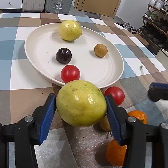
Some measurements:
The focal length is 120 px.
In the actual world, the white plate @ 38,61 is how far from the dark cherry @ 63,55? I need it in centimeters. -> They're about 4.7 cm apart.
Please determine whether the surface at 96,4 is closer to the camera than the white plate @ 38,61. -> no
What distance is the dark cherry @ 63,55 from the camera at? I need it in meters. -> It's roughly 0.190 m from the lens.
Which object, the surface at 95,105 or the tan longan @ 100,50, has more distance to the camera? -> The tan longan @ 100,50 sits farther back.
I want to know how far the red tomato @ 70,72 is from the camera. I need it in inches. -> Somewhere near 6.4 in.
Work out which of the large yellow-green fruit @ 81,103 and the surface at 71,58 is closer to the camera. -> The large yellow-green fruit @ 81,103 is nearer the lens.
